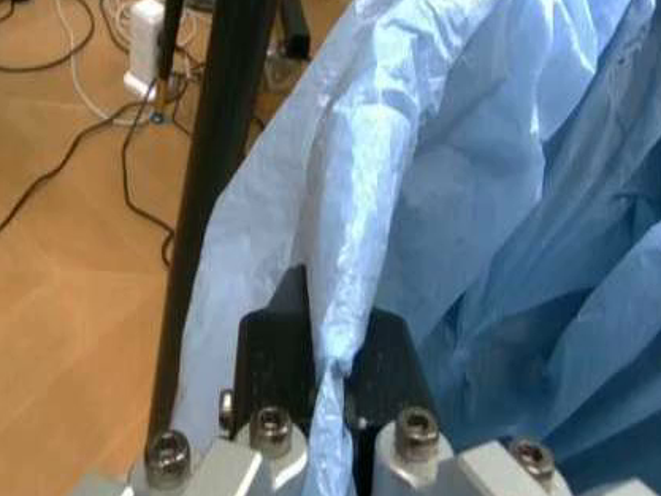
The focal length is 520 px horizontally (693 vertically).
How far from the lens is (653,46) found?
166 mm

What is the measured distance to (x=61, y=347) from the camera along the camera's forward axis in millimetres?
822

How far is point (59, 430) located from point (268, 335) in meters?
0.793

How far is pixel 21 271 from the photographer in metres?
0.876

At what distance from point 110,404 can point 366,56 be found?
2.656ft

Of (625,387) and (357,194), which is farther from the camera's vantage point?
(625,387)

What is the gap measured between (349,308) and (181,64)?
136.4 cm

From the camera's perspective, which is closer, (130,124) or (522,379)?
(522,379)

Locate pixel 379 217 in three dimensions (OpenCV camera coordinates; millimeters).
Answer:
(9, -4, 100)

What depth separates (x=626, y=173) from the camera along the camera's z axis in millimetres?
174

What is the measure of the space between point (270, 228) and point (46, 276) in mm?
901

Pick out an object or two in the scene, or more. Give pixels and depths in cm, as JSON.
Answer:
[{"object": "crinkled light-blue bag liner", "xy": [531, 152], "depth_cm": 15.2}]

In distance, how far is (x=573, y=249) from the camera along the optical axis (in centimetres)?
18.7

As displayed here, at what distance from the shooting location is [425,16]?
120 millimetres

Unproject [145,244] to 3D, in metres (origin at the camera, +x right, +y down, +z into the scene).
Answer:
(-0.371, -0.005, 0.996)

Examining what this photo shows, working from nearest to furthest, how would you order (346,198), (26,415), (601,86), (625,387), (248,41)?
(346,198), (601,86), (625,387), (248,41), (26,415)

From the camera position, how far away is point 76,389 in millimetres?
792

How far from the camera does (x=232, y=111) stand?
40.5 cm
